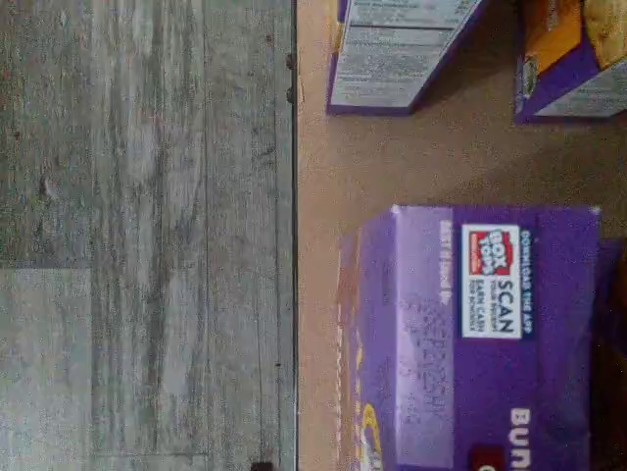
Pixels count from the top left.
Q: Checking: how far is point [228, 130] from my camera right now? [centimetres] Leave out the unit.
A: 40.1
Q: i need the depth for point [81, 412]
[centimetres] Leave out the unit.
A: 39.2
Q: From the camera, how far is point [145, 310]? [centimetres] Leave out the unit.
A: 39.6
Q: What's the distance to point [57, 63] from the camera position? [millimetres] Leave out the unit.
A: 397
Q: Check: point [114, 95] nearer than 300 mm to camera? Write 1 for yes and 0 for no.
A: 0
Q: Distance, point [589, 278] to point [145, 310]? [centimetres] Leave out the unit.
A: 32.1
